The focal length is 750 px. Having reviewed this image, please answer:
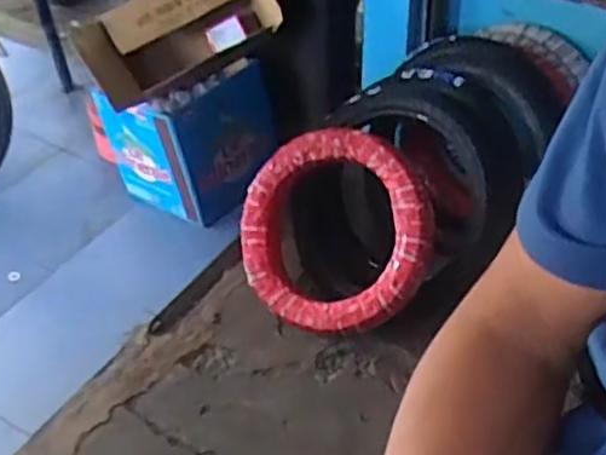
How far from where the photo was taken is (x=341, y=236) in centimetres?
198.7

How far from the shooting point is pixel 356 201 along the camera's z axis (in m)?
1.99

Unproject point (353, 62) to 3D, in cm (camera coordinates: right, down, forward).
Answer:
(16.5, -53.5, 242.8)

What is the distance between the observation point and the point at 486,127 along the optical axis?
1759 millimetres

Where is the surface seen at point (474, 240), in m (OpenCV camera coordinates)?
(0.411, 0.030, 1.782)

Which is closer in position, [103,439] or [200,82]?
[103,439]

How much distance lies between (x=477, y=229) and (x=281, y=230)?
0.49 metres

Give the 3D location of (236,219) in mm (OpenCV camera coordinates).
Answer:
(-199, -24, 2264)

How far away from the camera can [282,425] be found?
1659mm

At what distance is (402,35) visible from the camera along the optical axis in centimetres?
203.6

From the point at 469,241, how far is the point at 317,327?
417 millimetres

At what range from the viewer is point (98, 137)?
2.41 meters

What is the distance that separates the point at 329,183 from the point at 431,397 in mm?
1536

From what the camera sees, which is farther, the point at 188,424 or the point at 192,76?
the point at 192,76

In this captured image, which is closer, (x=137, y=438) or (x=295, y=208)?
(x=137, y=438)

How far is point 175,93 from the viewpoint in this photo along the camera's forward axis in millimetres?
1932

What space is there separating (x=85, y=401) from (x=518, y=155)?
118.6cm

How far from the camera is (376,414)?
5.655 feet

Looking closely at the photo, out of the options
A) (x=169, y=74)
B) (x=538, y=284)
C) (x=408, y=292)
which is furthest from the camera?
(x=169, y=74)

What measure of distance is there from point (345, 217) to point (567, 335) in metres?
1.57

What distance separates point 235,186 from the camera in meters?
2.27

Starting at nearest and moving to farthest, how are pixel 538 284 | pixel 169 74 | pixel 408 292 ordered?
1. pixel 538 284
2. pixel 408 292
3. pixel 169 74

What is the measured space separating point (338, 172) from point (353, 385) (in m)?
0.55
